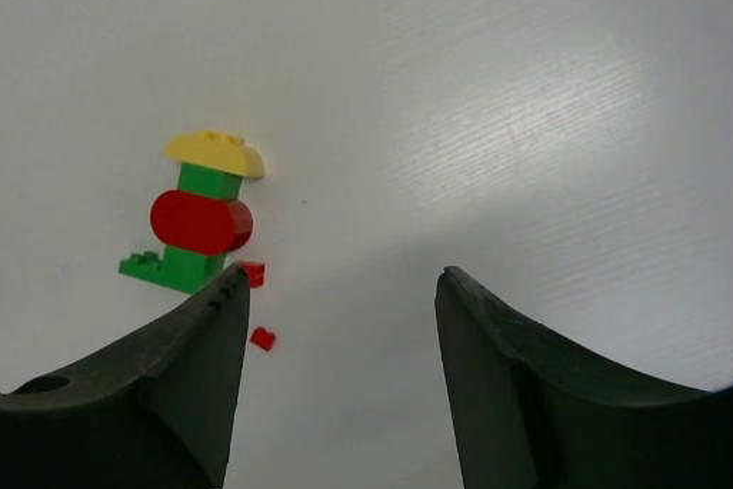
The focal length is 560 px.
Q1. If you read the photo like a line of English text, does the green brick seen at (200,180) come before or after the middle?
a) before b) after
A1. a)

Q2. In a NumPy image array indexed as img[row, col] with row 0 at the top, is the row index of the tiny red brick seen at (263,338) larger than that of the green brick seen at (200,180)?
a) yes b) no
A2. a)

